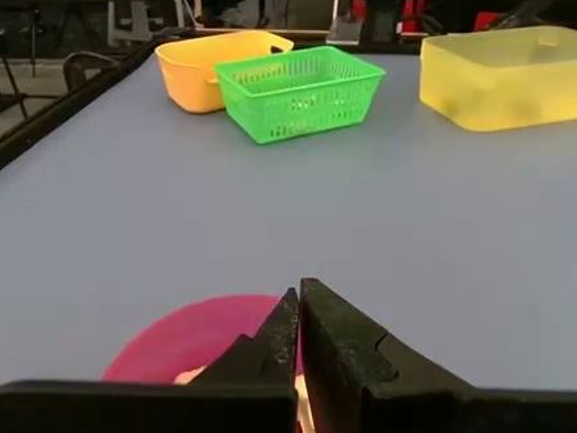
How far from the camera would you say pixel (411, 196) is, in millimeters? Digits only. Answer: 336
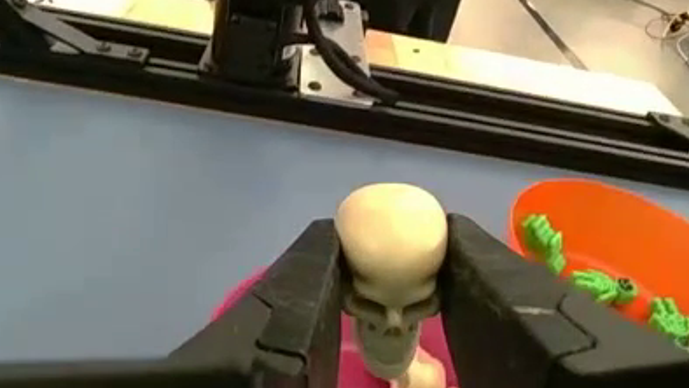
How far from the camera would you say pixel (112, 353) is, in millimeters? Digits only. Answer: 220
